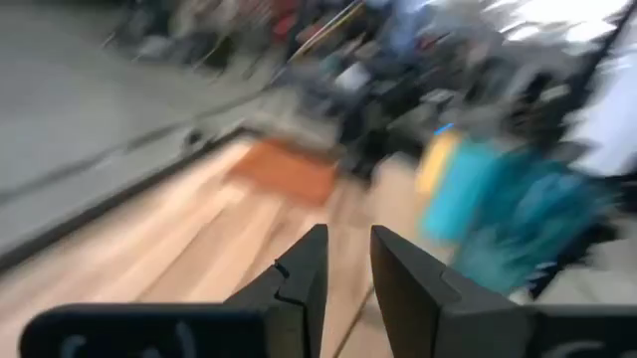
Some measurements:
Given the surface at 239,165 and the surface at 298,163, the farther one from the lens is the surface at 298,163.
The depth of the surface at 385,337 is 473 millimeters.
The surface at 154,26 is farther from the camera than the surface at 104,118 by 1358 millimeters.
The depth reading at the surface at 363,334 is 466 millimeters.
